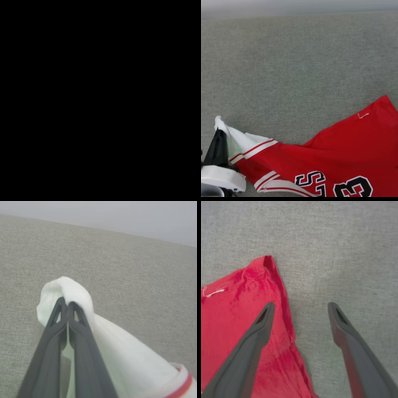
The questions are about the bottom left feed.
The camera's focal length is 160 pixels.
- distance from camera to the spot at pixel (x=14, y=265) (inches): 8.1
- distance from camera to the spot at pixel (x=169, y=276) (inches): 11.2
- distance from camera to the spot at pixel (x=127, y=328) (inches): 7.5
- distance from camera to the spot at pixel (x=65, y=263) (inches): 9.3
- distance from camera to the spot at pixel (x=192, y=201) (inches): 20.1
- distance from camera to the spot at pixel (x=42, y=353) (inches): 2.5
